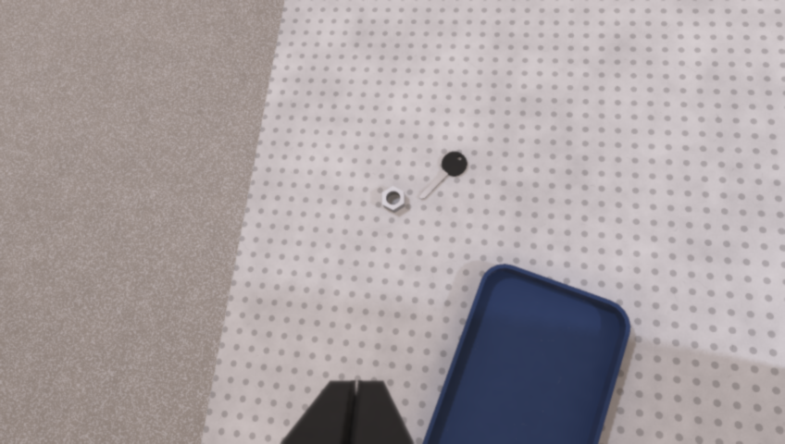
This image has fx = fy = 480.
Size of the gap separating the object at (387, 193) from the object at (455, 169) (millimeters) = 13
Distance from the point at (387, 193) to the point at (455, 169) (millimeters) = 65
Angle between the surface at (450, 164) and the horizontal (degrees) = 0
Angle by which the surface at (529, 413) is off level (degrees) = 0
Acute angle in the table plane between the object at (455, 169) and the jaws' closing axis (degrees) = 36
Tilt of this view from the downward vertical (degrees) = 17
